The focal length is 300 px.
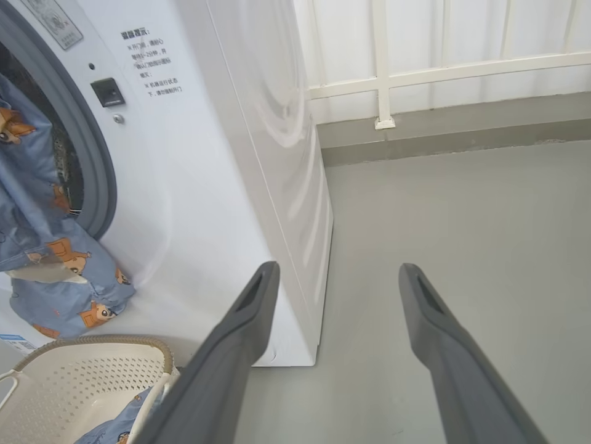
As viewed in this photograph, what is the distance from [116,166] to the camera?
30.8 cm

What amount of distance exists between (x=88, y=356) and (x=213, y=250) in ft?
1.154

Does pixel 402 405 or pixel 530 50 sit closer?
pixel 402 405

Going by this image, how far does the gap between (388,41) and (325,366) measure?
35.73 inches

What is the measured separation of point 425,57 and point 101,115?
948mm

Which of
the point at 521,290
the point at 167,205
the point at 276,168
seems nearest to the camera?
the point at 167,205

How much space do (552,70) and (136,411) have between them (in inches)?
55.15

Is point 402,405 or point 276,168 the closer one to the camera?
point 276,168

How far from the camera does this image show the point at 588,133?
0.824m

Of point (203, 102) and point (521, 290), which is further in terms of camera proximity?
point (521, 290)

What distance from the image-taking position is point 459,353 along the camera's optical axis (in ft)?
0.215

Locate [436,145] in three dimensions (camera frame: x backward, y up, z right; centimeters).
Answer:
(-94.4, 24.7, 45.6)

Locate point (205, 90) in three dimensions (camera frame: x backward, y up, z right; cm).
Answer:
(-22.9, 9.6, -6.5)

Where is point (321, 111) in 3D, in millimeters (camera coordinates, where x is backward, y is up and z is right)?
(-1068, 389, 91)

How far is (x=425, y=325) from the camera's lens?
0.078 m

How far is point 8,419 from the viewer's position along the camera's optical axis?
45.3cm

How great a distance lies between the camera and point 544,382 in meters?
0.381

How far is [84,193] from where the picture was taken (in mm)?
335

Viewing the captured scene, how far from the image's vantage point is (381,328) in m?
0.517

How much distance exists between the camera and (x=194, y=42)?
8.49 inches

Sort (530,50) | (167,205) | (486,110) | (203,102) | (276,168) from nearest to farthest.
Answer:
(203,102)
(167,205)
(276,168)
(530,50)
(486,110)

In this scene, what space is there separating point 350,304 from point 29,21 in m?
0.550

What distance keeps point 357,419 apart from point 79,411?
1.521ft
